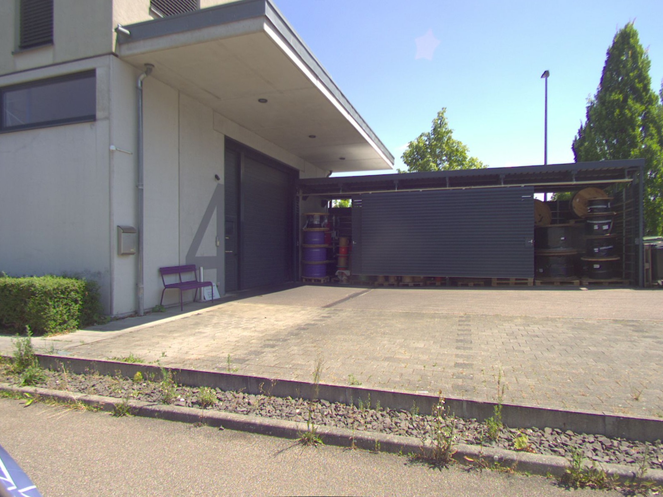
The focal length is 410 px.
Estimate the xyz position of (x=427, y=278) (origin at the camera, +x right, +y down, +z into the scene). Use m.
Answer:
(3.30, 1.01, 14.43)

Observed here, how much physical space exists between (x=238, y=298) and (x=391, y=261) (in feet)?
18.6

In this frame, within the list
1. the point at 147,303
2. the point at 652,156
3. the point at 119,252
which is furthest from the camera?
the point at 652,156

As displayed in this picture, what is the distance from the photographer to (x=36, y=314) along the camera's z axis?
20.5ft

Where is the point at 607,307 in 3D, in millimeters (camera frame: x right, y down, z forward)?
(5534, 1149, 8449)

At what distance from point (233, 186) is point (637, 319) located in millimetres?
9805

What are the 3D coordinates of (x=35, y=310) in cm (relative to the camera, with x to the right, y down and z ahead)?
(-455, 92, 625)

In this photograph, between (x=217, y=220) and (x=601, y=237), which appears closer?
(x=217, y=220)

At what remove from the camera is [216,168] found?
10433 mm

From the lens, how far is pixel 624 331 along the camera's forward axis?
20.1 ft

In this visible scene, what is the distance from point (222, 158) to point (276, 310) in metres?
4.50

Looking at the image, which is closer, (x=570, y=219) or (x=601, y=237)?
(x=601, y=237)

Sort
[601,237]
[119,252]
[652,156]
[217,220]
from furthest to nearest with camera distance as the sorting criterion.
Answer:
1. [652,156]
2. [601,237]
3. [217,220]
4. [119,252]

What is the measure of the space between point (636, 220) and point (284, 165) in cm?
1093

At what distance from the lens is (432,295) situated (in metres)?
11.1

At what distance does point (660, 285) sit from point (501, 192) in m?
4.86

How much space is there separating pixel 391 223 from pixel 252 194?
4654mm

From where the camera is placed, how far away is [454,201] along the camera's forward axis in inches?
523

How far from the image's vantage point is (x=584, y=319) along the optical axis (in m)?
7.03

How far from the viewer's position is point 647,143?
49.8ft

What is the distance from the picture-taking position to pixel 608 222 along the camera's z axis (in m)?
12.4

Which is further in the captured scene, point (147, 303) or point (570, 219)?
point (570, 219)

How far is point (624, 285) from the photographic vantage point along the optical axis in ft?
40.4
